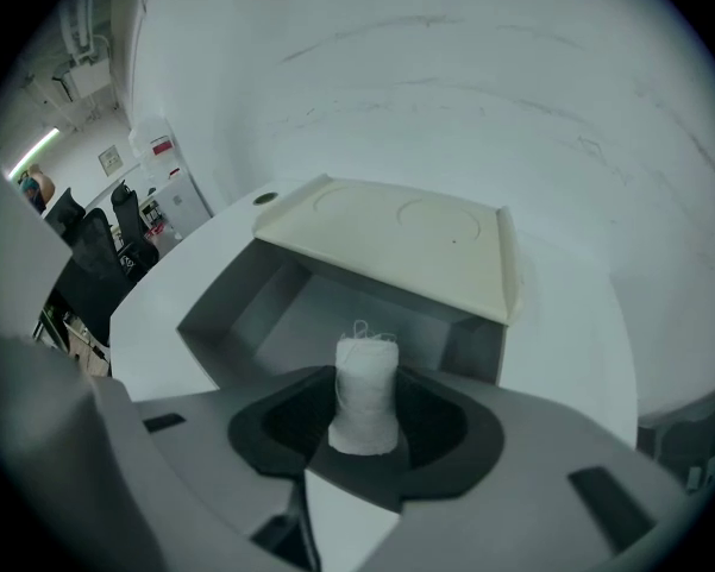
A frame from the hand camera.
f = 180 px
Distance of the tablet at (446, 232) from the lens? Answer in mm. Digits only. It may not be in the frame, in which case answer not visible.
not visible
Point to the raised cream lid, then give the depth in mm. It may not be in the frame, in which case answer not visible.
(394, 234), 137 millimeters
Tell me how much more distant pixel (262, 165) is than pixel (231, 228). Answer in mm. Digits only.
130
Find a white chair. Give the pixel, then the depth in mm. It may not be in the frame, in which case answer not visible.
not visible
